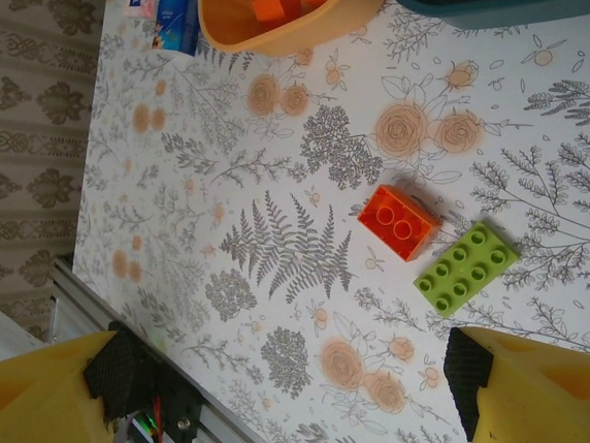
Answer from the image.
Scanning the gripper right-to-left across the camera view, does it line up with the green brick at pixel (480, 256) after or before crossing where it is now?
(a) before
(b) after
(a) before
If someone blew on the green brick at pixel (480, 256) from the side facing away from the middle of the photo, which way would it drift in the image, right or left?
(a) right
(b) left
(b) left
